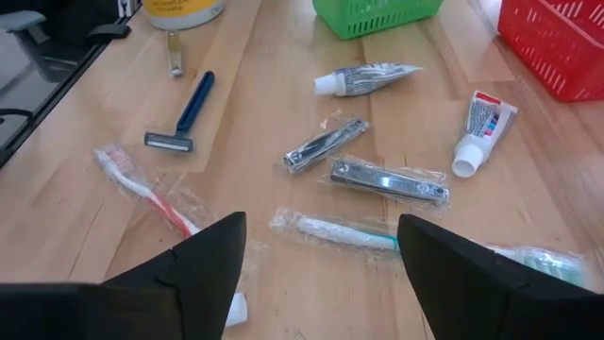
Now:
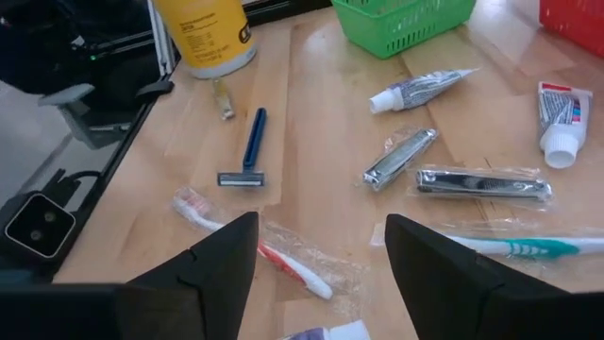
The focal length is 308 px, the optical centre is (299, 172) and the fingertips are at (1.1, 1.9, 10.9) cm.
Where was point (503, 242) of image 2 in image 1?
[390, 239]
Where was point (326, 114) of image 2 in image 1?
[272, 88]
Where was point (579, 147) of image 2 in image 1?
[483, 161]
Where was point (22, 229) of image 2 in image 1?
out of view
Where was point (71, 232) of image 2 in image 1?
out of view
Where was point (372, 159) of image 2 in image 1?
[302, 141]
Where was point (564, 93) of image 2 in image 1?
[491, 106]
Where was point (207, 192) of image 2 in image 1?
[133, 150]
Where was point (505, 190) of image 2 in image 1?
[408, 190]
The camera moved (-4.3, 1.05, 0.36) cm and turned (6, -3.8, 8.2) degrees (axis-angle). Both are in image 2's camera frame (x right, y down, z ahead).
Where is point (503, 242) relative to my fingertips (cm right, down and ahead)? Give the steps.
Match in image 1: (390, 239)
Lens distortion: small
Without the rotation = (390, 239) rotated by (-6, 3.8, -8.2) degrees = (427, 260)
Parallax in x = 427 - 503 = -76 px
Pixels from centre = 427 - 299 = 128 px
Depth = (focal length * move right - pixels from centre * move ahead) / parallax = (308 * (-4.3) - 128 * 0.36) / (-76) = (-1324.4 - 46.08) / (-76) = -1370.48 / (-76) = 18.0 cm
Right of the camera ~ 12.1 cm
Down from the camera ~ 4.2 cm
Offset = (right, down, depth) - fingertips = (12.1, 4.2, 18.0) - (1.1, 1.9, 10.9) = (11.0, 2.3, 7.1) cm
Between the fingers? no
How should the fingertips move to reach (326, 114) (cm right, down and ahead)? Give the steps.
Match in image 1: (272, 88)
Lens distortion: small
Without the rotation = (272, 88) rotated by (-6, 3.8, -8.2) degrees = (284, 125)
Parallax in x = 284 - 326 = -42 px
Pixels from centre = 284 - 299 = -15 px
Depth = (focal length * move right - pixels from centre * move ahead) / parallax = (308 * (-4.3) - (-15) * 0.36) / (-42) = (-1324.4 - (-5.4)) / (-42) = -1319 / (-42) = 31.4 cm
Right of the camera = (x - centre x) * depth / focal length = (326 - 299) * 31.4 / 308 = 2.8 cm
Down from the camera = (y - centre y) * depth / focal length = (114 - 172) * 31.4 / 308 = -5.9 cm
Offset = (right, down, depth) - fingertips = (2.8, -5.9, 31.4) - (1.1, 1.9, 10.9) = (1.7, -7.8, 20.5) cm
Between the fingers? no
